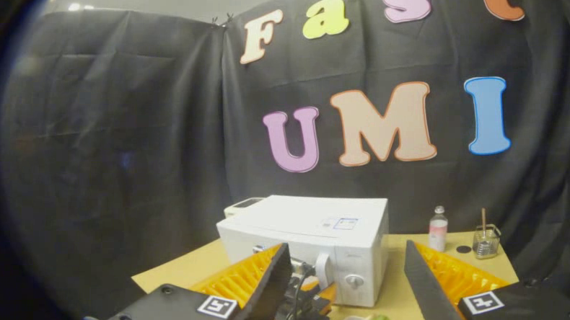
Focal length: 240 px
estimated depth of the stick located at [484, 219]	50.3 centimetres
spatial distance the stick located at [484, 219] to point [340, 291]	51.1 centimetres
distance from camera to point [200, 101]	116.1 centimetres
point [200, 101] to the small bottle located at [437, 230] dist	124.4 centimetres
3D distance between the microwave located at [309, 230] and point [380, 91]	58.3 centimetres
